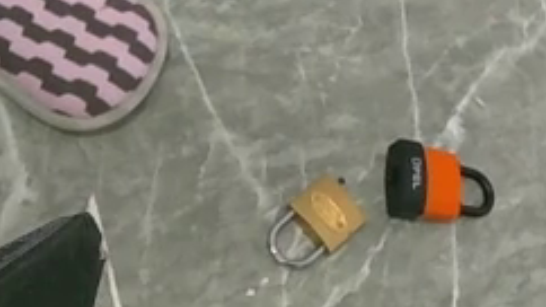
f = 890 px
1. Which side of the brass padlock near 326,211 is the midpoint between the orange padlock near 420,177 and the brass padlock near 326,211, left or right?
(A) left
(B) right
B
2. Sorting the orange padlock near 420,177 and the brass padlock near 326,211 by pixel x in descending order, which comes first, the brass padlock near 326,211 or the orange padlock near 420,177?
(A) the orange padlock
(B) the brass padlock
A
